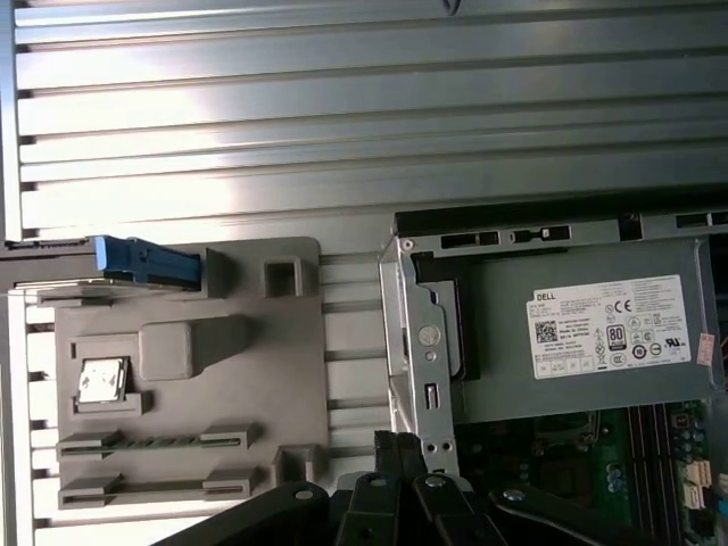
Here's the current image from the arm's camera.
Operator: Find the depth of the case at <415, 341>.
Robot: Approx. 20.0 cm.
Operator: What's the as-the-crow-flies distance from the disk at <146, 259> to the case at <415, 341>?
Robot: Approx. 15.5 cm.
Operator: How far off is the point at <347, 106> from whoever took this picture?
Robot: Approx. 37.9 cm.
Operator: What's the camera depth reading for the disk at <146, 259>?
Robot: Approx. 24.6 cm.
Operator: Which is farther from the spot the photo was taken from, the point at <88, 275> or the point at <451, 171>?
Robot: The point at <451, 171>.
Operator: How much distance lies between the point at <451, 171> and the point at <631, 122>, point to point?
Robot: Approx. 16.2 cm.
